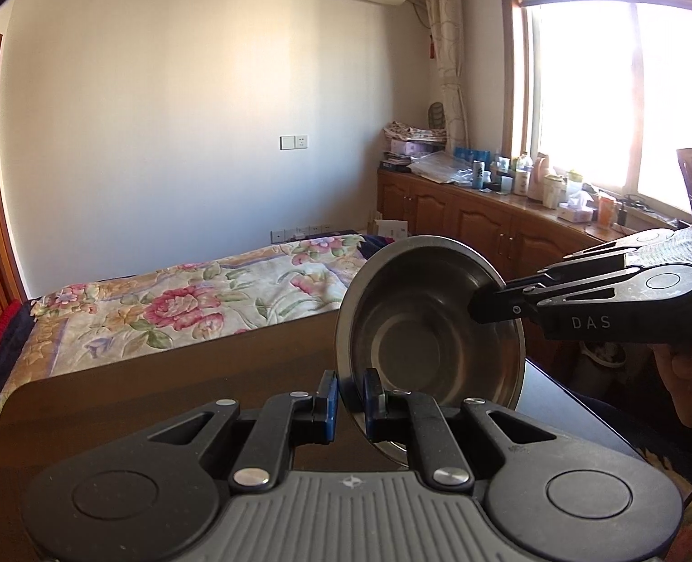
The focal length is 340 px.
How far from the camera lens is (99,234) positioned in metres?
1.636

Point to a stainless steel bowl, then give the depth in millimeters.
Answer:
(430,321), 214 millimeters

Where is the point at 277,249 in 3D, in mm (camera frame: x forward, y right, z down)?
(1421, -294, -136)

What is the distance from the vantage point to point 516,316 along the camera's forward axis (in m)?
0.177

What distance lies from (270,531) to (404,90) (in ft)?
8.324

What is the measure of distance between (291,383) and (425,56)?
2.533 meters

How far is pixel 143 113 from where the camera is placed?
1.508m

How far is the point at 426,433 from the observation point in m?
0.074

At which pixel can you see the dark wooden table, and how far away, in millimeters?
(178,385), 339 millimeters

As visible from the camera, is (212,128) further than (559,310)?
Yes

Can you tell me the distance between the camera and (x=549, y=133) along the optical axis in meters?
1.529

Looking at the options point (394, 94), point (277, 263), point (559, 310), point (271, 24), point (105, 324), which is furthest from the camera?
point (394, 94)

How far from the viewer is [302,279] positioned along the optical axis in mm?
1197

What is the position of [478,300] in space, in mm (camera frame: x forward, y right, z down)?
(198, 83, 11)

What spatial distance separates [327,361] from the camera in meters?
0.386

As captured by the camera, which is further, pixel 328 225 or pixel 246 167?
pixel 328 225

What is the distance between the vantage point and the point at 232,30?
1512 mm

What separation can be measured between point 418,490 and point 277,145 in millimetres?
2134

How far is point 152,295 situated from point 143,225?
950 millimetres
